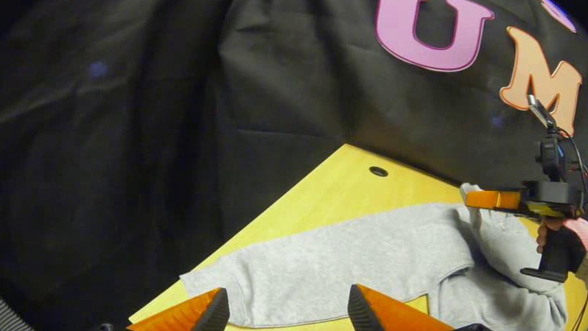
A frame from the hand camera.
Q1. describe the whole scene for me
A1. A light grey garment with a long sleeve stretched out lies on a yellow tabletop in front of a black cloth backdrop with colourful letters on it. On the right, a hand holds a black and orange gripper device over the garment. The camera's own orange and black jaws show along the bottom edge.

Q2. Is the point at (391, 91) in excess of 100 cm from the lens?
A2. no

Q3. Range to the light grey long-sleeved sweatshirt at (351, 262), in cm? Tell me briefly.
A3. 29.5 cm.

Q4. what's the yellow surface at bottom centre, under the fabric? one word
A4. Table

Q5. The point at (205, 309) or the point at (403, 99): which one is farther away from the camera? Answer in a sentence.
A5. The point at (403, 99) lies farther out.

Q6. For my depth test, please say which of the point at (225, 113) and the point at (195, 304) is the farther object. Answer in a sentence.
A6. I think the point at (225, 113).

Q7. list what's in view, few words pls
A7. Grey garment, yellow tabletop, black cloth backdrop, colourful letters, handheld gripper, orange-tipped jaws

